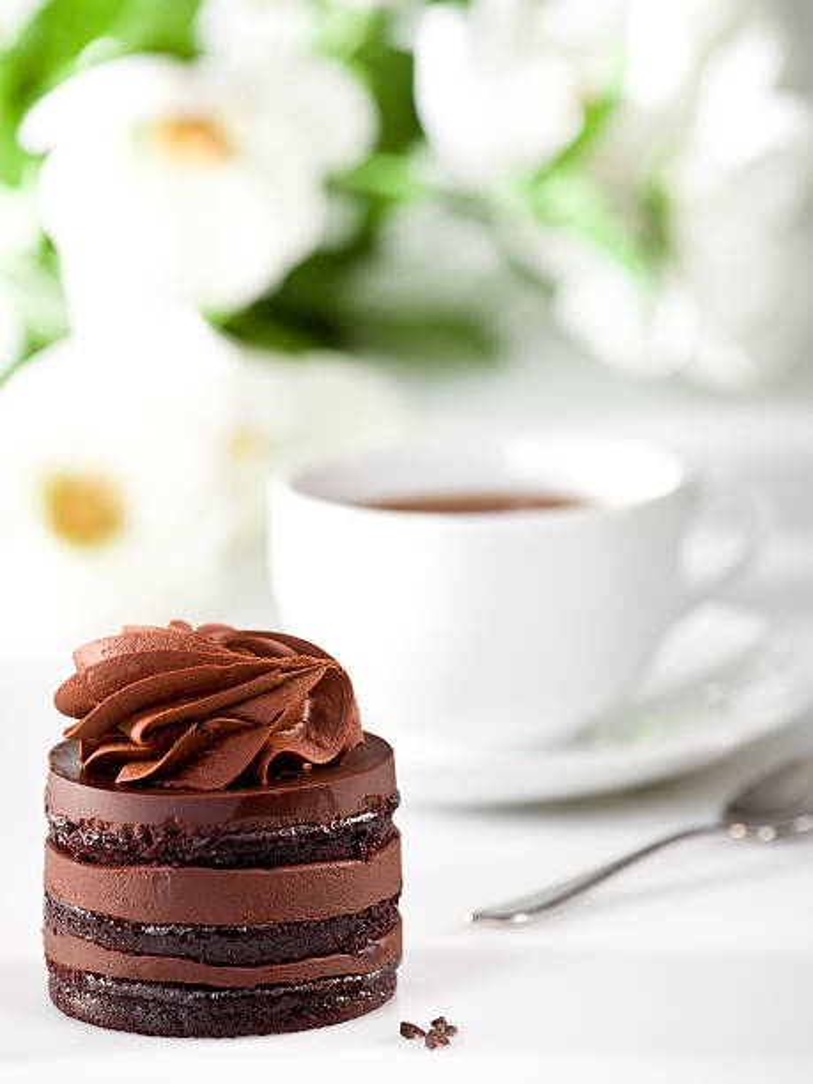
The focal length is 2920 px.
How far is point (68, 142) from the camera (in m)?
0.735
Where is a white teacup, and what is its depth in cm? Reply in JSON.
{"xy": [489, 581], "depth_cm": 66.7}
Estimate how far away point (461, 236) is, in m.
0.983
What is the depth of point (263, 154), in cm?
75.2
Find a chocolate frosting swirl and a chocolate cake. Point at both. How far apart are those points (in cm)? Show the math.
Chocolate frosting swirl: at (206, 707), depth: about 54.5 cm
Chocolate cake: at (218, 838), depth: about 53.7 cm
Difference in the image plane: about 2.4 cm
Depth difference = 54.5 - 53.7 = 0.8 cm
Distance = sqrt(difference in the image plane^2 + depth difference^2) = sqrt(2.4^2 + 0.8^2) = 2.5 cm
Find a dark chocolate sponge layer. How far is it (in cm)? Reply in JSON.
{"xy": [227, 937], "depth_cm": 54.1}
